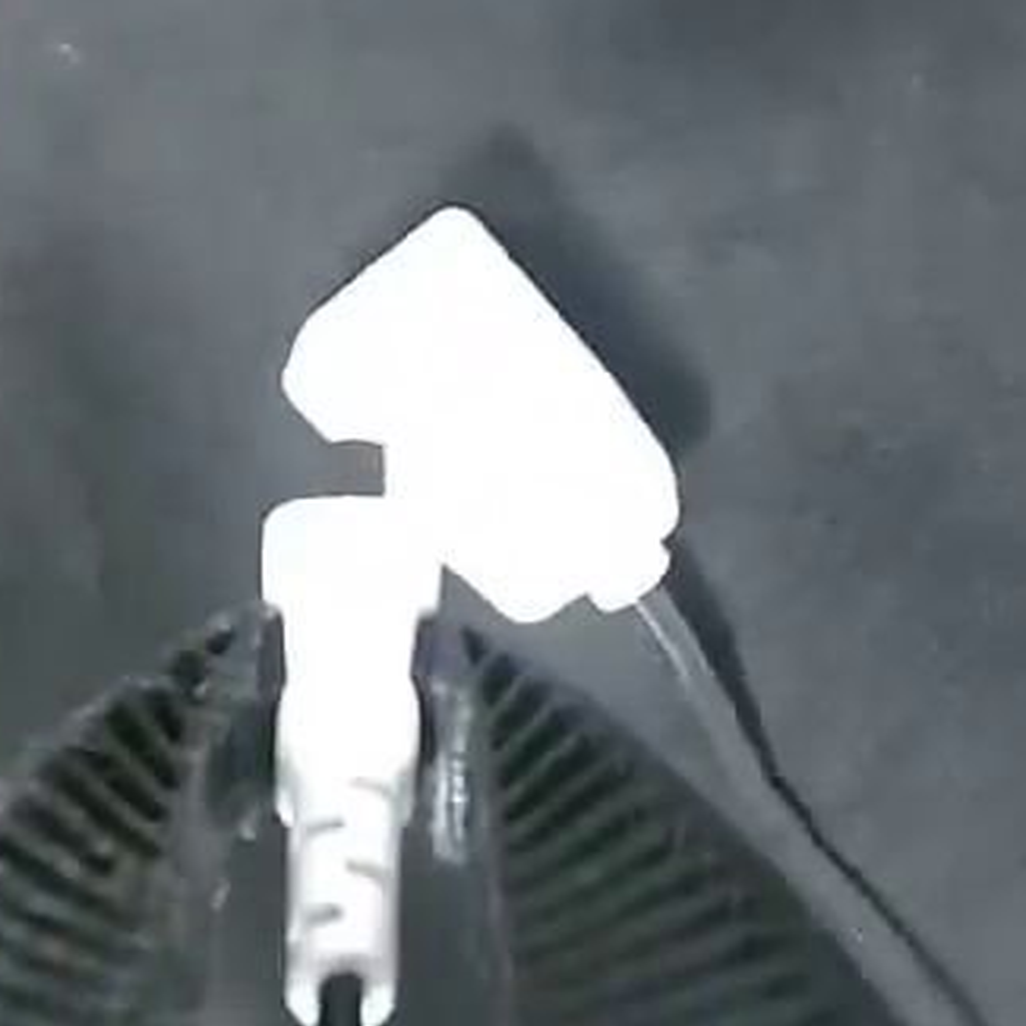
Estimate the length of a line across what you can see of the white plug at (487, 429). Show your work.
True size ≈ 5.8 cm
Edges: (357, 279), (636, 601)
Size in the image = √((636 - 357)² + (601 - 279)²) = 426 px
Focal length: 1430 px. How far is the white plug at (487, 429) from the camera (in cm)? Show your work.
Distance = focal length · true size / size in the image = 1430 · 5.8 / 426 = 19.5 cm
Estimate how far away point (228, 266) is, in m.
0.198
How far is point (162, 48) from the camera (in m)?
0.186
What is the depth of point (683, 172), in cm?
18.6
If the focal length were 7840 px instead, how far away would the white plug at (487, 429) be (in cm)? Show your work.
Distance = focal length · true size / size in the image = 7840 · 5.8 / 426 = 106.7 cm
